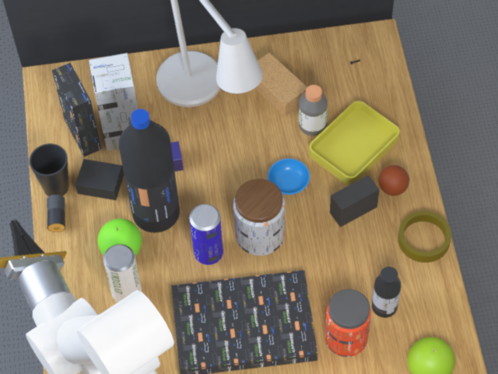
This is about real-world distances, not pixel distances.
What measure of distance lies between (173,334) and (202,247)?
16.0cm

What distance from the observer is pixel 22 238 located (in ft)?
7.179

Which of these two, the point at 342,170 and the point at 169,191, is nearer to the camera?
the point at 169,191

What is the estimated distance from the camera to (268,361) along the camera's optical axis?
2231 millimetres

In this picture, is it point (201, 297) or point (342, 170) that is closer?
point (201, 297)

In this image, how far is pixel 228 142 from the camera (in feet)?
8.167

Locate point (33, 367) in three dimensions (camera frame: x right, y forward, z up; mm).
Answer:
(-513, 3120, -428)

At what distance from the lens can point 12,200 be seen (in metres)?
3.361

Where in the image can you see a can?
(121,271)

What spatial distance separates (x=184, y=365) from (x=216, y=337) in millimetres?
73

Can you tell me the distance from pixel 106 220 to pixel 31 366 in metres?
0.842

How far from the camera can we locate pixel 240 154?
2.475 meters

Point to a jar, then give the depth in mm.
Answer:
[348, 322], 2153 mm

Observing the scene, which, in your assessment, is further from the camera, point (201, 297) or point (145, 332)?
point (201, 297)

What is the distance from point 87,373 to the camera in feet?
6.721

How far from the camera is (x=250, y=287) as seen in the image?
2.298m

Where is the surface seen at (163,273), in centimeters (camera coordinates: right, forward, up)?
(-15.2, 234.8, -15.5)

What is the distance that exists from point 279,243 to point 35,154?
0.471 metres

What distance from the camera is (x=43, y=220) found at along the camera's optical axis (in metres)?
2.411
